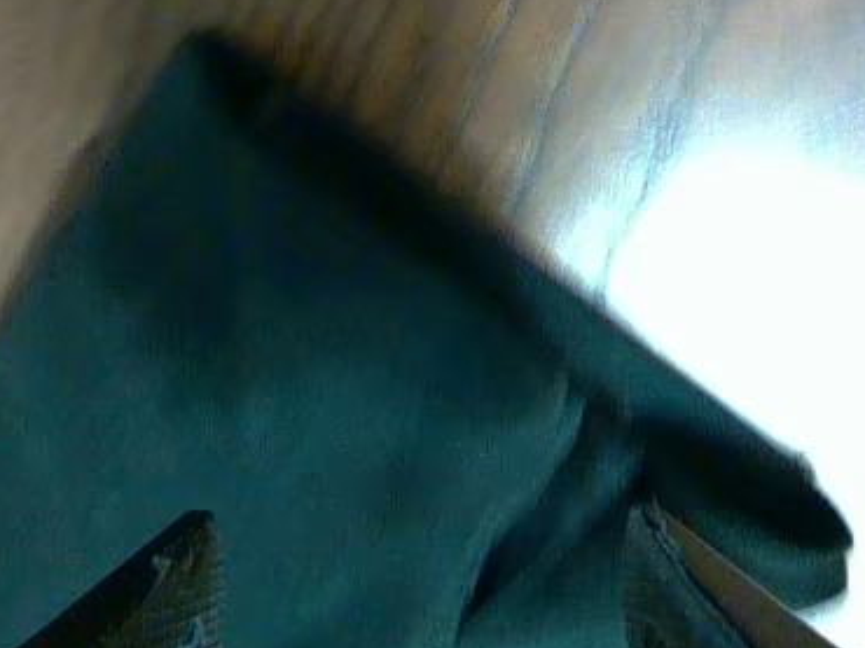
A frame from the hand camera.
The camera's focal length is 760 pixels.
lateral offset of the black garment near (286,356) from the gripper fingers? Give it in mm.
Around 26 mm left.
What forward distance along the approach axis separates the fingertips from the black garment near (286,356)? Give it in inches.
Around 2.4 in to go.
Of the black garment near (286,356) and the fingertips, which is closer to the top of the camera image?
The black garment near (286,356) is nearer the top of the camera image than the fingertips.
